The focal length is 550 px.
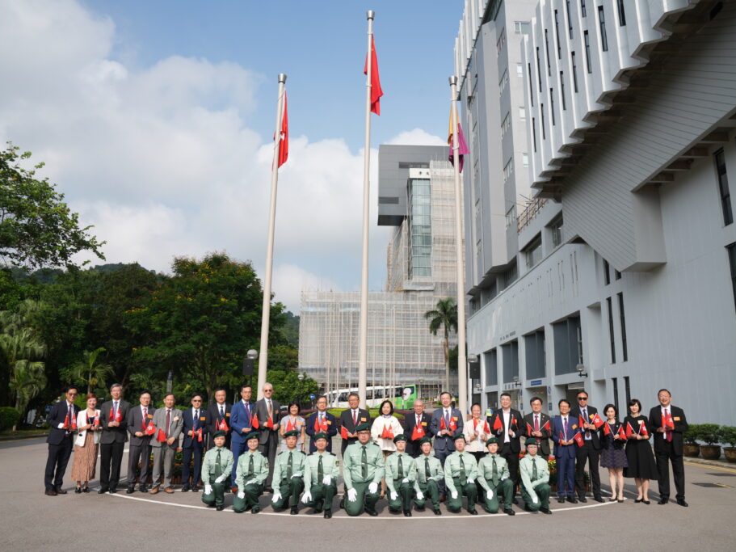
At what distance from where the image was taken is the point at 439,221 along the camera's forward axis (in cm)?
7112

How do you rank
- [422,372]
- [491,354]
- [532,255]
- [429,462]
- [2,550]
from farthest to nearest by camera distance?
[422,372]
[491,354]
[532,255]
[429,462]
[2,550]

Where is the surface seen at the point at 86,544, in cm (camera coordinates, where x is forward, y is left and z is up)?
(658, 335, -319)

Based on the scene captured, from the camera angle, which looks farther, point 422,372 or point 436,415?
point 422,372

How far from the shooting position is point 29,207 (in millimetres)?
20886

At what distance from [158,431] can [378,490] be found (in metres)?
4.39

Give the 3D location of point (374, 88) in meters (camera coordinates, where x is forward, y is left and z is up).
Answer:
(17.05, -0.20, 5.77)

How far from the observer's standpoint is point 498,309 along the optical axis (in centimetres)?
4605

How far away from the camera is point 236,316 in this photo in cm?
3513

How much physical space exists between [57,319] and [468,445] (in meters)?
34.0

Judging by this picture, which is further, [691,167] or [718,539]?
[691,167]

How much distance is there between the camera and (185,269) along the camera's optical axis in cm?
3873

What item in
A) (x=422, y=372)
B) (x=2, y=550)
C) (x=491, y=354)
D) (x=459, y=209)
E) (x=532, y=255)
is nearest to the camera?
(x=2, y=550)

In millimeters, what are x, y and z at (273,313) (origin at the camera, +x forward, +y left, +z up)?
(36536, 6235, -2460)

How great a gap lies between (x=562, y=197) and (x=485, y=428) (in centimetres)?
1965

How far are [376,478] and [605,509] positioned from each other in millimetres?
3831

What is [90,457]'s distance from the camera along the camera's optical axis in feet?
34.5

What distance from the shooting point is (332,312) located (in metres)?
67.3

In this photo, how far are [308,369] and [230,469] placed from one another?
57.1m

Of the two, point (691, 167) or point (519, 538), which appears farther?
point (691, 167)

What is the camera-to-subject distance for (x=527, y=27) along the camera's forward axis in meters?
42.5

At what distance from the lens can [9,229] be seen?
20371 mm

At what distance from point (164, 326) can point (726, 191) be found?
2987 cm
